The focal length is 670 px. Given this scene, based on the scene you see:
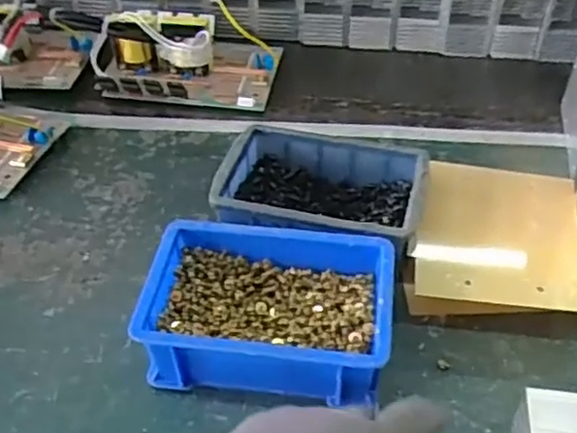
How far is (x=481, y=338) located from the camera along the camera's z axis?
1.425 feet

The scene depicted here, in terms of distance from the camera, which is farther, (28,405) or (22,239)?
(22,239)

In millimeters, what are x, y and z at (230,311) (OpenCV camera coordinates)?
(-37, 60, 424)

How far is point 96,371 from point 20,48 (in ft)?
1.342

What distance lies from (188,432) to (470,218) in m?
0.241

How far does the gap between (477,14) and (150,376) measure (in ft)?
1.563

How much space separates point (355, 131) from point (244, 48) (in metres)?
0.169

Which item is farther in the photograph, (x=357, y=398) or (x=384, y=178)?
(x=384, y=178)

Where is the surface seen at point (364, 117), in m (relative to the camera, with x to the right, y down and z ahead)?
(0.070, -0.092, 0.621)

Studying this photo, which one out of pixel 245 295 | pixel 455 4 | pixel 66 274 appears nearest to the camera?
pixel 245 295

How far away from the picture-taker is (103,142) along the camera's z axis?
60.5cm

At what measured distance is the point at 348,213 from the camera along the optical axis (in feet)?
1.684

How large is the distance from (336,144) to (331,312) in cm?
15.2

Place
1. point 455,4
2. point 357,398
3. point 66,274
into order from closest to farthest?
point 357,398 < point 66,274 < point 455,4

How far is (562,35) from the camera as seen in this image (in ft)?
2.161

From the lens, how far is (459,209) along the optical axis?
1.584ft

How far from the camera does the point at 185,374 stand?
399 millimetres

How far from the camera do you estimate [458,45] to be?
0.689 meters

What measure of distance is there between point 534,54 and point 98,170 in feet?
1.454

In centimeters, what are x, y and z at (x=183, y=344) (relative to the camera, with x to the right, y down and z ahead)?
(-5.9, 7.2, 37.8)

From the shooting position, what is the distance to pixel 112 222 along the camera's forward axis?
1.717ft

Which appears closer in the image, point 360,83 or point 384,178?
point 384,178

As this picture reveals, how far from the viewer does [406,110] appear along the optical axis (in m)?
0.624
